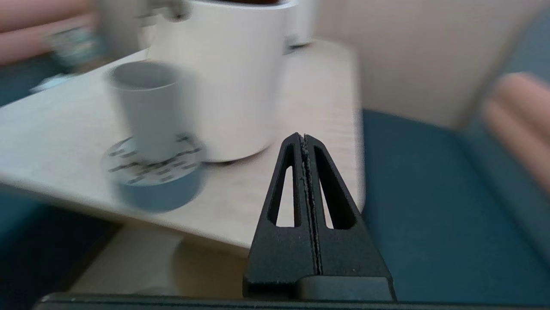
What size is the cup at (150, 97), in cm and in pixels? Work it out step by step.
Physical span: about 12.5 cm
Opposite edges: (137, 62), (174, 156)
Span in pixels = sqrt((174 - 137)^2 + (156 - 62)^2) = 101 px
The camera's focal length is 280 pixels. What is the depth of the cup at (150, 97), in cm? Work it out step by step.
Depth = focal length * physical span / span in pixels = 280 * 12.5 / 101 = 34.7 cm
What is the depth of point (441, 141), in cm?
121.3
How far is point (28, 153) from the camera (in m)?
0.409
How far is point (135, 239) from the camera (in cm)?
111.0
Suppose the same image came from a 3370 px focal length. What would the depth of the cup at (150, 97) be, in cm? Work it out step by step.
Depth = focal length * physical span / span in pixels = 3370 * 12.5 / 101 = 417.1 cm
